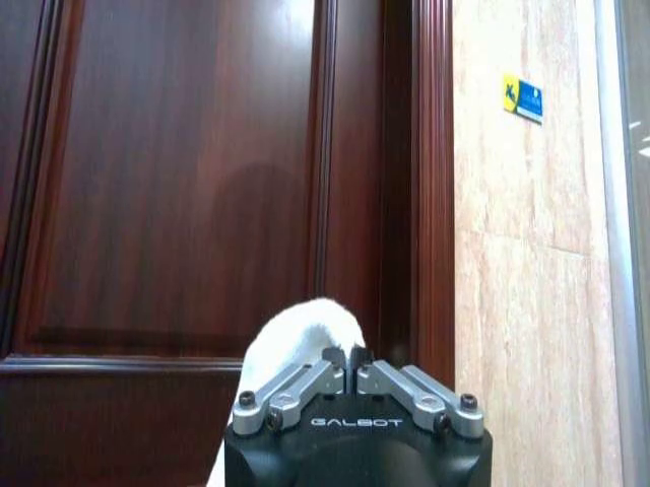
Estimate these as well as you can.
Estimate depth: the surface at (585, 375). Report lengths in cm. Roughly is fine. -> around 70 cm
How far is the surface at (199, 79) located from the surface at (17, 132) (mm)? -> around 246 mm
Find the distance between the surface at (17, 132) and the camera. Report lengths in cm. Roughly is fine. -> around 44 cm
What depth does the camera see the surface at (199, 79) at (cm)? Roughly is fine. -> around 55 cm
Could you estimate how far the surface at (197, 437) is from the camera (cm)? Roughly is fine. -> around 49 cm
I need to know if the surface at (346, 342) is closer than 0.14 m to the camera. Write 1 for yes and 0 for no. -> 0
